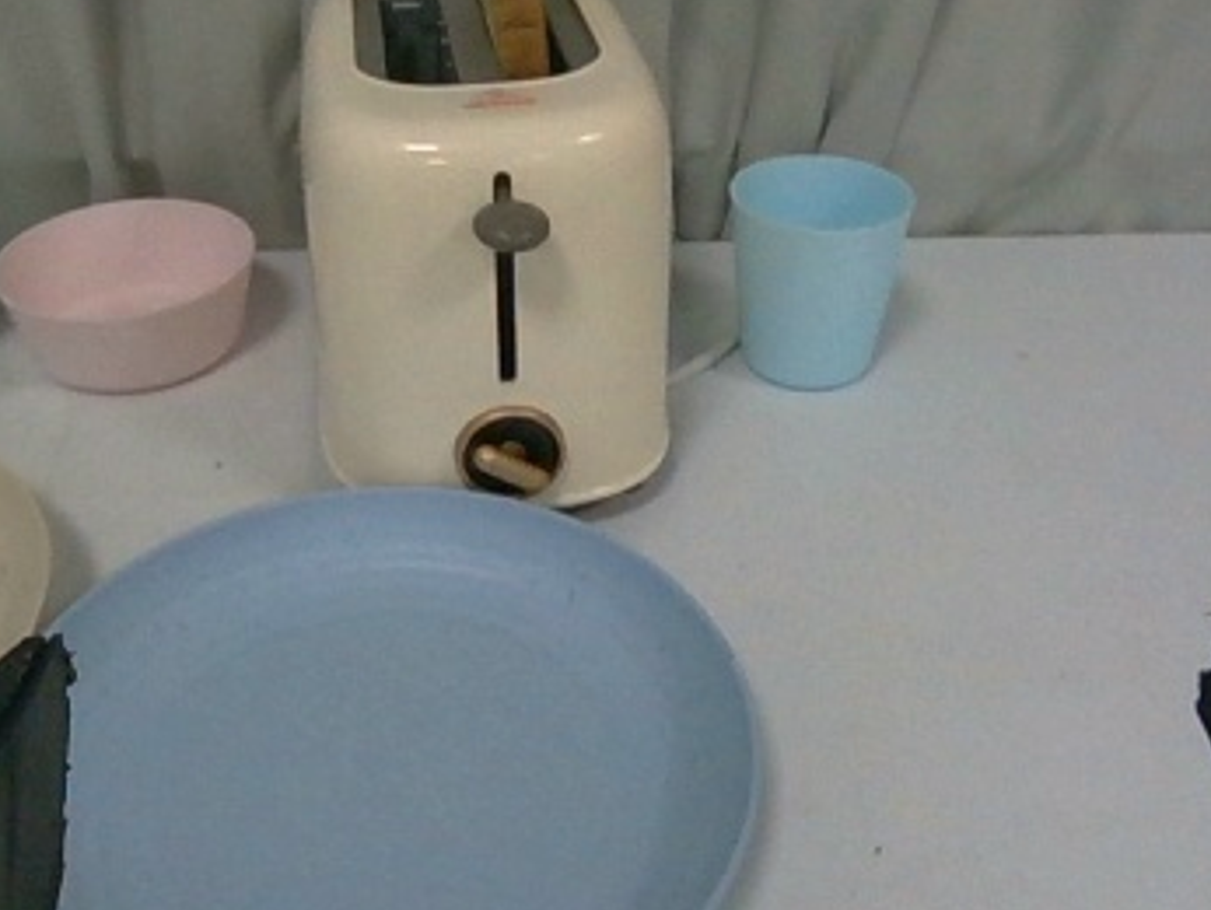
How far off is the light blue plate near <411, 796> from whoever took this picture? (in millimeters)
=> Approximately 410 mm.
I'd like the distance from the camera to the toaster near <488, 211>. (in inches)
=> The camera is 17.5 in from the toaster near <488, 211>.
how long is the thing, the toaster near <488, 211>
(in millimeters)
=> I'd put the toaster near <488, 211> at 182 mm.
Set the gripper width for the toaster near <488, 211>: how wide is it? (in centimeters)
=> I'd estimate 12.6 cm.
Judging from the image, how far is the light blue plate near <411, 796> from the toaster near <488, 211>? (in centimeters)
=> Around 18.0 cm.
